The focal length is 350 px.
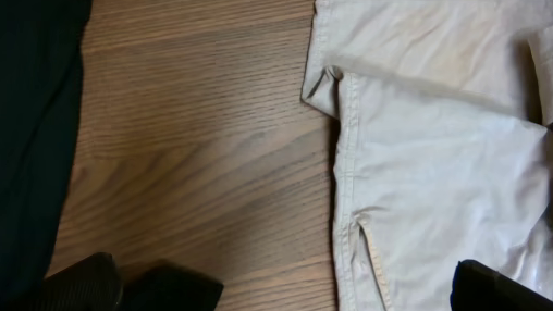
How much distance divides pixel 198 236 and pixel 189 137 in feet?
0.279

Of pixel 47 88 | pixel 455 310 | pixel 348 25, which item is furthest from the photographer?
pixel 348 25

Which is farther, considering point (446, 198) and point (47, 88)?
point (446, 198)

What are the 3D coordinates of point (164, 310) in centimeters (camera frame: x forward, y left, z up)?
(29.4, 9.1, -12.7)

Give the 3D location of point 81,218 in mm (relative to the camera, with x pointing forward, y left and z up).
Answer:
(294, 160, -51)

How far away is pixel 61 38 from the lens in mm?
275

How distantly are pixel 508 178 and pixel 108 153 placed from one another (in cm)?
37.1

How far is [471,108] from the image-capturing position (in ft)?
1.019

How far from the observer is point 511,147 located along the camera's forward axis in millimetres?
338

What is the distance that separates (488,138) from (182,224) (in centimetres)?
29.3

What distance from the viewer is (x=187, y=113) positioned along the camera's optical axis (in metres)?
0.301

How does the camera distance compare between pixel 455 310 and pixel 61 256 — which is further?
pixel 61 256

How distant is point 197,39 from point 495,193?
31.5 cm

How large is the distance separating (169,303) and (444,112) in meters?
0.287

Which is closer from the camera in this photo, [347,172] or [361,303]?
[347,172]

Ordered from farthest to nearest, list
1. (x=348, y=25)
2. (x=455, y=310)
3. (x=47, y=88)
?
1. (x=348, y=25)
2. (x=47, y=88)
3. (x=455, y=310)

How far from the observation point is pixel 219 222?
308 millimetres

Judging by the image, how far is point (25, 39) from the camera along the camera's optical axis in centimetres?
26.7

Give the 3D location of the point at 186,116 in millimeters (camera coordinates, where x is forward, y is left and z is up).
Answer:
(301, 76, 33)

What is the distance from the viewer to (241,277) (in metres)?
0.312

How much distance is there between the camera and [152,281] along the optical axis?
0.295 m

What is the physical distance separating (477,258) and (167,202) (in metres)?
0.296

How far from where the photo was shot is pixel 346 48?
1.031 ft
